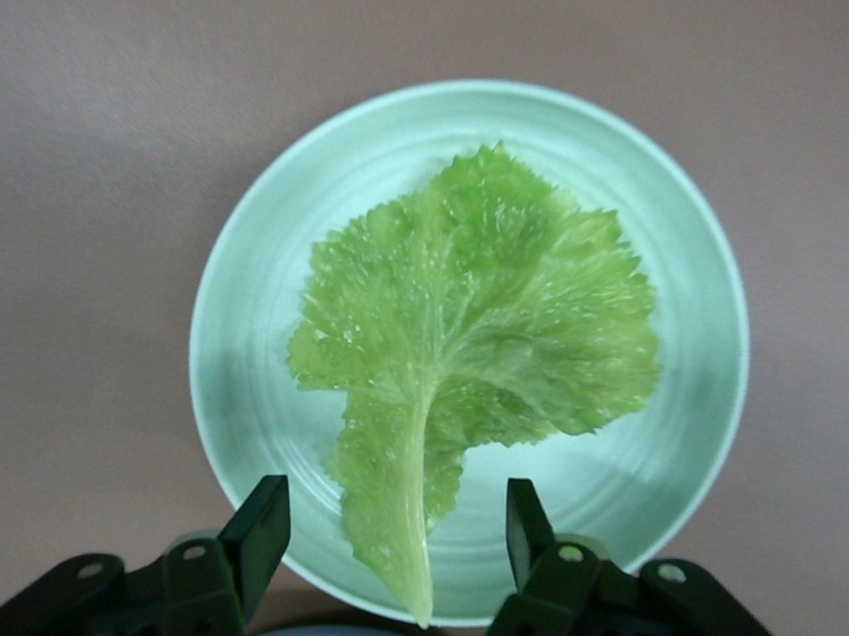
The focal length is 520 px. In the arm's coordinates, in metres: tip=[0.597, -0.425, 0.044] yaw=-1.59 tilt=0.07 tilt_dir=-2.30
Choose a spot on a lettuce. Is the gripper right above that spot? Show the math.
Lettuce: at (478, 319)
Going straight down, the gripper lands at: (397, 483)
Offset right in the picture ≈ 0.030 m
Offset up in the picture ≈ 0.060 m
Picture right, in the arm's axes = (cos(yaw), sin(yaw)) = (cos(-1.59), sin(-1.59)) = (-0.019, -1.000)
Picture up, in the arm's axes = (-sin(yaw), cos(yaw)) = (1.000, -0.019)
Move = offset right · picture right + offset up · picture up = 0.030 · (-0.019, -1.000) + 0.060 · (1.000, -0.019) = (0.059, -0.031) m
Goal = tip + move = (0.597, -0.425) + (0.059, -0.031) = (0.656, -0.456) m
Length of the move = √(0.059² + (-0.031)²) = 0.067 m
Lined up (within 0.02 m)? 0.067 ≥ 0.02, so no
